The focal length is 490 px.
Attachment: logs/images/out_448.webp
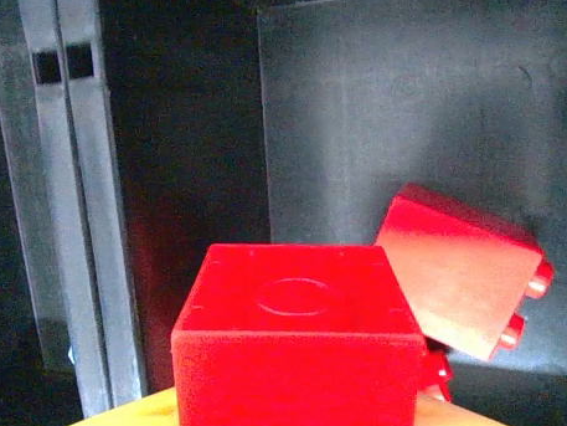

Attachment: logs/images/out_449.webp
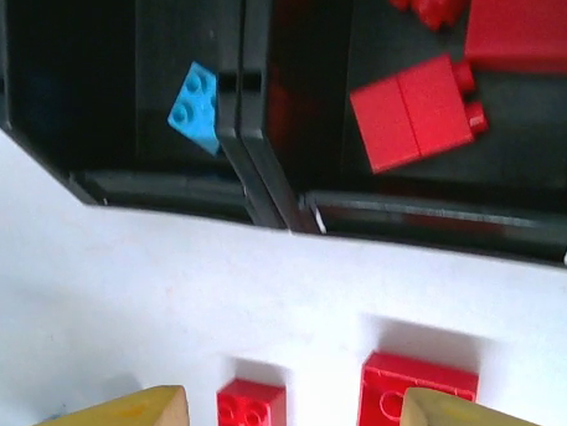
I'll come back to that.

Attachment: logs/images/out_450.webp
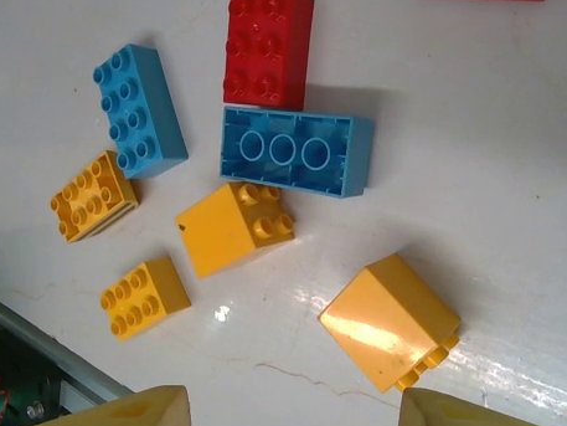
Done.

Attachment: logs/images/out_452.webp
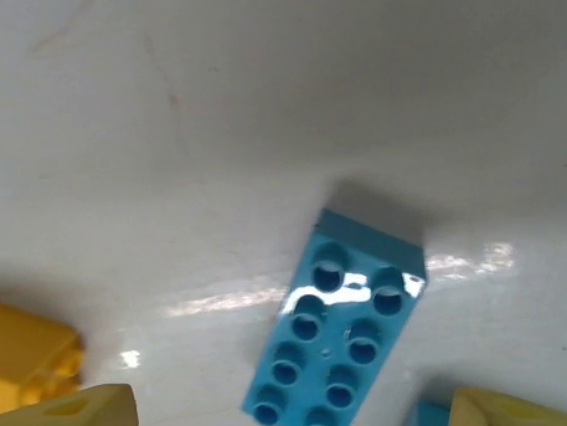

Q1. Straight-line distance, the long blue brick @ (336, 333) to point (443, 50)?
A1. ~3.0 inches

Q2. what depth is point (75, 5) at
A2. ~5.3 inches

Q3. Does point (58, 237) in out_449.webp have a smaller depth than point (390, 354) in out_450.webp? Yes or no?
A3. No

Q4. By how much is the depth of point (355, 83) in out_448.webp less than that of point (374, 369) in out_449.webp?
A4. 2.2 inches

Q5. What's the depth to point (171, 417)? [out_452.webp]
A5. ~6.9 inches

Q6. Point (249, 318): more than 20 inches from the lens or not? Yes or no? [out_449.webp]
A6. No

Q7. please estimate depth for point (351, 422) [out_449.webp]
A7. ~9.5 inches

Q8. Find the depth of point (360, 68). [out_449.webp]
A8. ~8.5 inches

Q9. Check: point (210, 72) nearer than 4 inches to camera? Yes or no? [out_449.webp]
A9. No

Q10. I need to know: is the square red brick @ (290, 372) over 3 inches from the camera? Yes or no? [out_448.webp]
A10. No

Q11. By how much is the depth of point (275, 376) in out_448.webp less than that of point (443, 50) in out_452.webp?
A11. 2.4 inches

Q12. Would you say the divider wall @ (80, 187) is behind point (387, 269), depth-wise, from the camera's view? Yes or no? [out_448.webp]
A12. Yes

